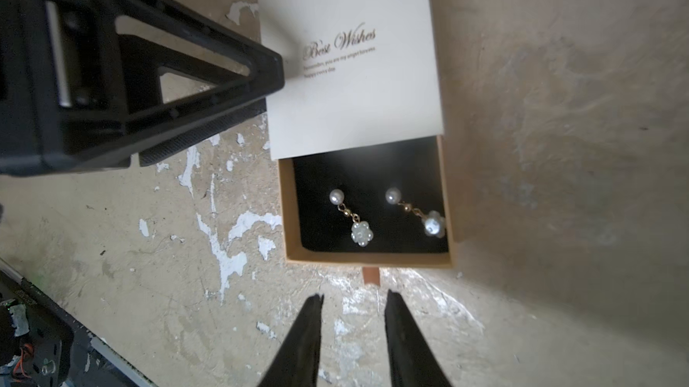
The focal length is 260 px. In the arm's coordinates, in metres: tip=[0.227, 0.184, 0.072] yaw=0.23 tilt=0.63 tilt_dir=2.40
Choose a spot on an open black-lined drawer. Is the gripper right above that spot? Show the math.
Open black-lined drawer: at (367, 259)
Spot straight below the gripper: (394, 258)
Error right in the image ≈ -0.007 m
Error up in the image ≈ 0.007 m
Image right, in the arm's axes = (cos(yaw), sin(yaw)) = (cos(0.23), sin(0.23)) = (0.974, 0.228)
Image up, in the arm's axes = (-sin(yaw), cos(yaw)) = (-0.228, 0.974)
Move = error right × image right + error up × image up = -0.007 × (0.974, 0.228) + 0.007 × (-0.228, 0.974) = (-0.008, 0.005) m
Target = tip + move = (0.227, 0.184) + (-0.008, 0.005) = (0.219, 0.189) m
Distance to move = √((-0.008)² + 0.005²) = 0.009 m
Lined up (within 0.02 m)? 0.009 < 0.02, so yes
